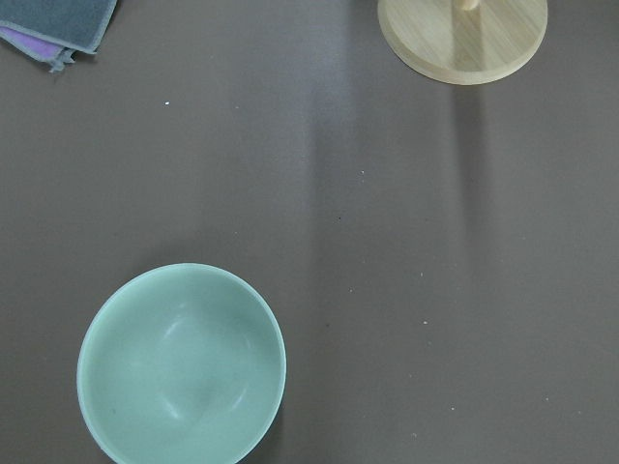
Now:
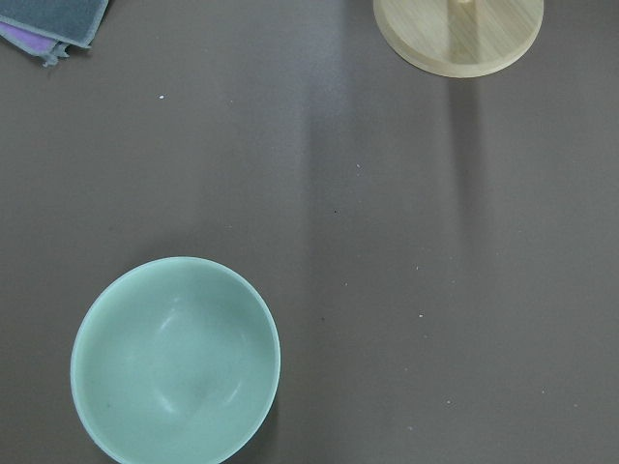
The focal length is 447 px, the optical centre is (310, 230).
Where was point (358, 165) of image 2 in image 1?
[363, 172]
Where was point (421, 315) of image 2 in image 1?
[425, 322]
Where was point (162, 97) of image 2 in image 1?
[167, 103]
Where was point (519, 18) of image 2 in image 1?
[523, 26]
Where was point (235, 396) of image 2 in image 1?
[240, 402]
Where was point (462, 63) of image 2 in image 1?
[467, 70]
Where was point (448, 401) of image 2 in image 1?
[452, 408]
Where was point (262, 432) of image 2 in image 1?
[267, 438]
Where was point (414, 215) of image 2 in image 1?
[418, 221]
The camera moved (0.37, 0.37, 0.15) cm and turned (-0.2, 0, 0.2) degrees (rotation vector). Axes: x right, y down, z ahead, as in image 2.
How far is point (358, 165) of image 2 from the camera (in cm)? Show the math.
Same point in image 1: (363, 172)
Lens distortion: small
Without the rotation = (363, 172) rotated by (0.2, 0, -0.2) degrees = (363, 170)
Shift in x = 363 - 358 = 5 px, too small to triangulate
Depth by eye ≈ 37.3 cm
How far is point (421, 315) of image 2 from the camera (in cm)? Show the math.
Same point in image 1: (425, 322)
Lens distortion: small
Without the rotation = (425, 322) rotated by (0.2, 0, -0.2) degrees = (425, 320)
Shift in y = 320 - 315 = 5 px, too small to triangulate
Depth by eye ≈ 34.4 cm
